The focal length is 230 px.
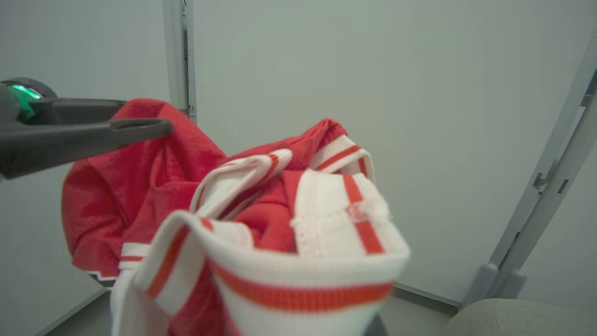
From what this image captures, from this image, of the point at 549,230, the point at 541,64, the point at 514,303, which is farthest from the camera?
the point at 549,230

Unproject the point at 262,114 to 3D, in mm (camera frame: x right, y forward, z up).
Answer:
(-105, 683, 157)

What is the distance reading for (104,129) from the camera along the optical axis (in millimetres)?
124

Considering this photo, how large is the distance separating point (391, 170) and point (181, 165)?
1.810ft

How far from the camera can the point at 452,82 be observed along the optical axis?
505 millimetres

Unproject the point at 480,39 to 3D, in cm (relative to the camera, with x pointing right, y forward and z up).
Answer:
(38.6, 46.4, 26.9)

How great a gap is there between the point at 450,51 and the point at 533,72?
17.1 centimetres

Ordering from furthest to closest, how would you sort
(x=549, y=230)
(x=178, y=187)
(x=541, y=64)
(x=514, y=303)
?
(x=549, y=230) → (x=541, y=64) → (x=514, y=303) → (x=178, y=187)

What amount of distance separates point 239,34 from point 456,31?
0.533 metres

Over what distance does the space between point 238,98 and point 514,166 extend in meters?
0.735

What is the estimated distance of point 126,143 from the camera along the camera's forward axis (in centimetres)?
13.3

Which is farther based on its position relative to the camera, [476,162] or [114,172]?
[476,162]

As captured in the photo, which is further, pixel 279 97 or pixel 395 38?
pixel 279 97

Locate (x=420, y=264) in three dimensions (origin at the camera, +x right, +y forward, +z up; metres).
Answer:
(0.353, 0.649, -0.281)

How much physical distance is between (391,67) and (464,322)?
0.530 metres

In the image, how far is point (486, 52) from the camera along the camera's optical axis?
467 mm

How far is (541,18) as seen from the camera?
16.50 inches

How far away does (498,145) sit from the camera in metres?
0.508

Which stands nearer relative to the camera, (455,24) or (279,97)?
(455,24)

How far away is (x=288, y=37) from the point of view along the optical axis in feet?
1.928

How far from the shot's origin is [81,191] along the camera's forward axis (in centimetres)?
11.5

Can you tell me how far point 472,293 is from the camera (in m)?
0.612

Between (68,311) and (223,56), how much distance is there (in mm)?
750
